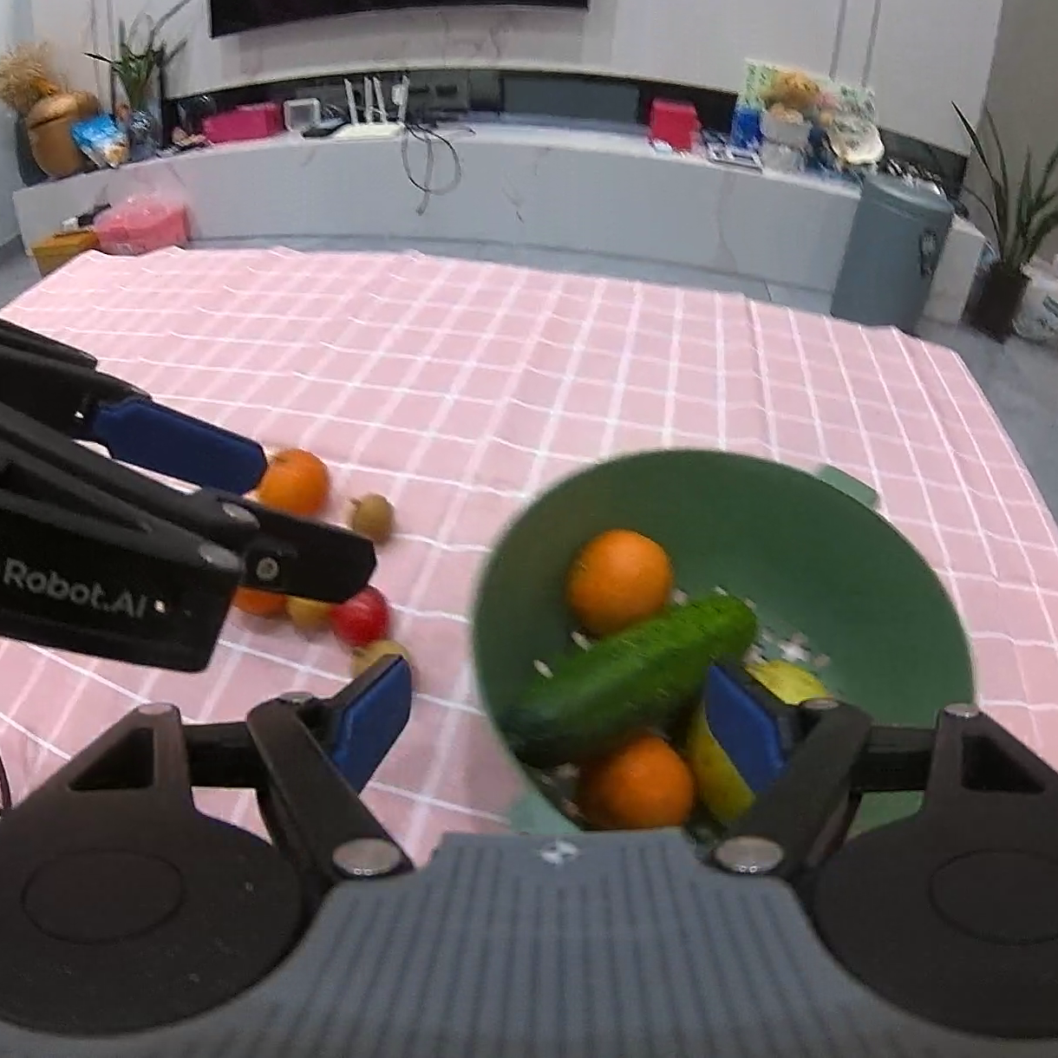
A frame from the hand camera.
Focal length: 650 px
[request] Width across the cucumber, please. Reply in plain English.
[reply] I'd say 37 mm.
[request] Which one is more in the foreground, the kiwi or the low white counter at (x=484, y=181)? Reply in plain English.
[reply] The kiwi sits closer.
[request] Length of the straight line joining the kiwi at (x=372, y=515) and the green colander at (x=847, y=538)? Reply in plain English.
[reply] I'd say 240 mm.
